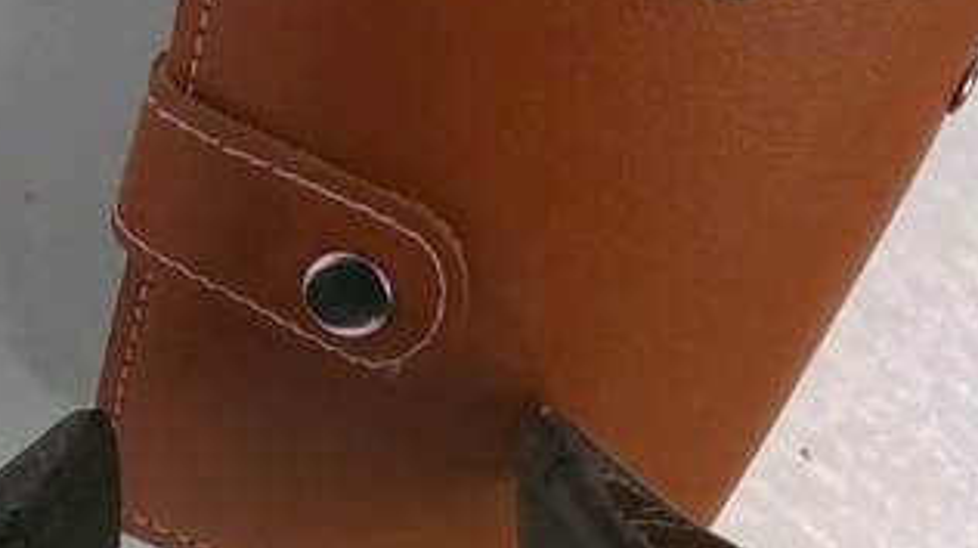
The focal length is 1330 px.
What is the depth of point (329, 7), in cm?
12.5
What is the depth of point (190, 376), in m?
0.154
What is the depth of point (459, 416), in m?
0.148
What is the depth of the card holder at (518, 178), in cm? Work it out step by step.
Physical size ≈ 7.3 cm
Opposite edges: (153, 72), (833, 311)
Apparent size = √((833 - 153)² + (311 - 72)²) = 721 px
Distance from the camera = focal length · physical size / apparent size = 1330 · 7.3 / 721 = 13.5 cm
